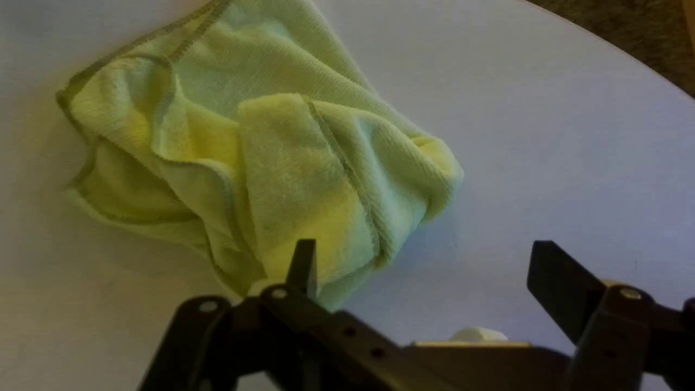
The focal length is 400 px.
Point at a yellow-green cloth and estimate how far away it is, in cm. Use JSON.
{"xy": [257, 155], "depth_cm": 20.4}
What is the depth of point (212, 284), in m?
0.253
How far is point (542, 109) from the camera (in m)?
0.301
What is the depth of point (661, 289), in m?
0.319
